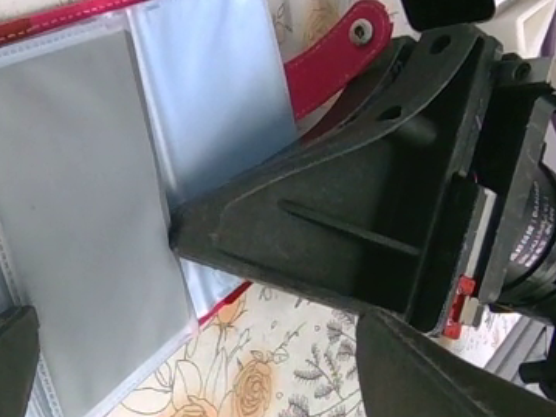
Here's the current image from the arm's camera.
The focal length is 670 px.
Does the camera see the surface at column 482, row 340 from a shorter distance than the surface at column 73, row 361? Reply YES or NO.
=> NO
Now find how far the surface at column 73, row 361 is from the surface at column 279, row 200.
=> about 3 inches
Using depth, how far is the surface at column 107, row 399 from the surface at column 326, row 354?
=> about 6 inches
